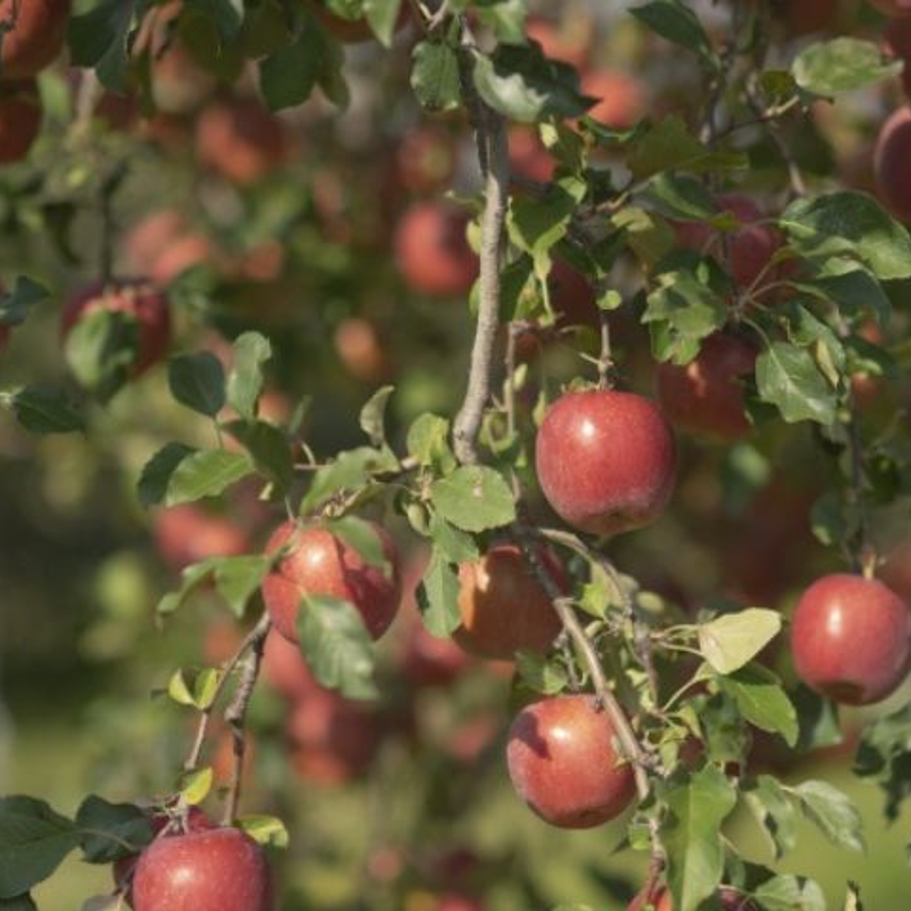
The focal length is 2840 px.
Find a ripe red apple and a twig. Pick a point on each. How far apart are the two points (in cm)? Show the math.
Ripe red apple: pixel (606, 460), depth: about 162.3 cm
Twig: pixel (241, 712), depth: about 156.3 cm
Offset across the image: about 24.5 cm
Depth offset = 162.3 - 156.3 = 6.0 cm
Distance = sqrt(offset across the image^2 + depth offset^2) = sqrt(24.5^2 + 6.0^2) = 25.2 cm
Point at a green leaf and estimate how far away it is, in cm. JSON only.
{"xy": [851, 234], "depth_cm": 163.2}
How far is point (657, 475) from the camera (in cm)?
165.4
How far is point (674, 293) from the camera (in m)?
1.58
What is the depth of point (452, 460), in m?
1.58
